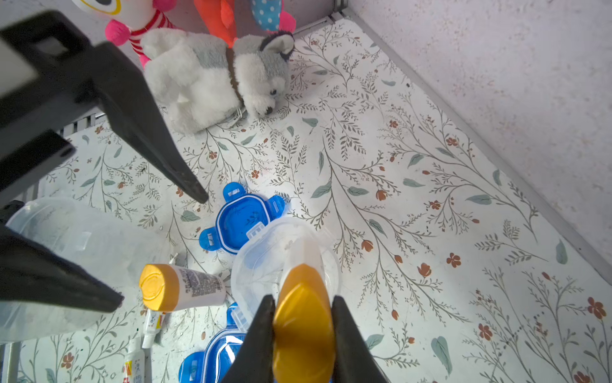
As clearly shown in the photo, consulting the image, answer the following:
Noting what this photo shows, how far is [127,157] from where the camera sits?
40.0 cm

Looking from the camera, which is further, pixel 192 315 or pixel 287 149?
pixel 287 149

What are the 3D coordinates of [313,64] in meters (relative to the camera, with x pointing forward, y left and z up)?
(0.451, -0.020, 0.241)

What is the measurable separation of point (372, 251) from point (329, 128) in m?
0.206

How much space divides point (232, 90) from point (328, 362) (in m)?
0.376

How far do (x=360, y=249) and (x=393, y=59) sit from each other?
1.199ft

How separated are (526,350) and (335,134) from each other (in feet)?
1.130

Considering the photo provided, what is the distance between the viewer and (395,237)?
29.5 cm

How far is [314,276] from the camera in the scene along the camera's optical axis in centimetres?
8.8

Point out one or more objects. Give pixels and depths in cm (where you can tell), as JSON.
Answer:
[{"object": "cup", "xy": [261, 265]}, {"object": "plush dog", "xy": [215, 76], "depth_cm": 33.5}, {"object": "lid", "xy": [243, 218], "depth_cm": 32.6}]

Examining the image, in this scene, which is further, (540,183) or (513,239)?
(540,183)

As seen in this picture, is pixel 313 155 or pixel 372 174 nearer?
pixel 372 174

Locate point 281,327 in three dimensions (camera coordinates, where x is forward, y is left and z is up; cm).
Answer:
(7.4, 0.8, -4.5)

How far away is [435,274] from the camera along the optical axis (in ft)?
0.891

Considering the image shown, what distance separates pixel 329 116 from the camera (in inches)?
15.41

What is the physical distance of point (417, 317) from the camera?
0.256 meters

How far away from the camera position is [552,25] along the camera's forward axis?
241mm

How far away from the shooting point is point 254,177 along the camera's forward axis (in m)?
0.355
